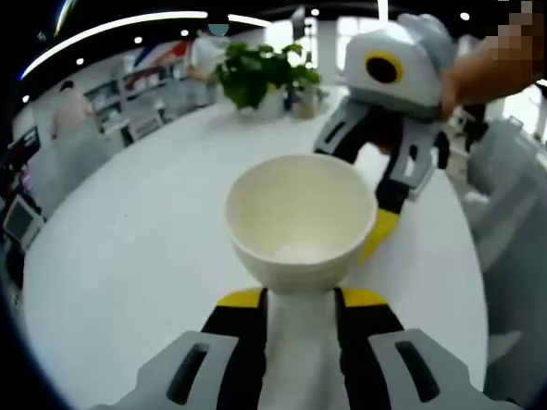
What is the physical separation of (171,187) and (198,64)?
4.038 ft

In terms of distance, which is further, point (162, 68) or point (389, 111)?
point (162, 68)

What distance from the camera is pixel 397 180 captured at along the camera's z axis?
11.9 centimetres

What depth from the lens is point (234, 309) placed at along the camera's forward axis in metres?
0.087

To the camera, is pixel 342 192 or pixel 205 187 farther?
pixel 205 187

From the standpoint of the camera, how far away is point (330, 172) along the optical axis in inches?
4.31

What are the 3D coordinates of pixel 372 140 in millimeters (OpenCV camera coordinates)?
(97, -65, 171)

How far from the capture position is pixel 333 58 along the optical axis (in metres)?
4.088

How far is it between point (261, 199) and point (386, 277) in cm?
16.4

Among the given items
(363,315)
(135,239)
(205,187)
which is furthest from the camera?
(205,187)

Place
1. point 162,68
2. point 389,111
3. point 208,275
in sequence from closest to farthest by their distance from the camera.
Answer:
1. point 389,111
2. point 208,275
3. point 162,68

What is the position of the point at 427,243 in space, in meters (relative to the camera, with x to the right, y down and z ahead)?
(0.200, 0.052, 0.198)

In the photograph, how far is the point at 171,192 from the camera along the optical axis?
1.180 ft

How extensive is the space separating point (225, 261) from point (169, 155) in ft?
1.452

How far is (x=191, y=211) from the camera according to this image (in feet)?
1.002

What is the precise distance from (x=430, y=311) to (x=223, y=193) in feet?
1.121

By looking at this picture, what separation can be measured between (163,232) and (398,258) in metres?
0.329

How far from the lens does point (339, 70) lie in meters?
4.230

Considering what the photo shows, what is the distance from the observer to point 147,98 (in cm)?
224.8

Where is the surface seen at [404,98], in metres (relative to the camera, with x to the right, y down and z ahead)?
(0.093, -0.079, 0.105)

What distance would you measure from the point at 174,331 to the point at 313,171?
8.02 inches

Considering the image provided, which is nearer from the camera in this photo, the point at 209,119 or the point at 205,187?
the point at 205,187

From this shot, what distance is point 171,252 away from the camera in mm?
241
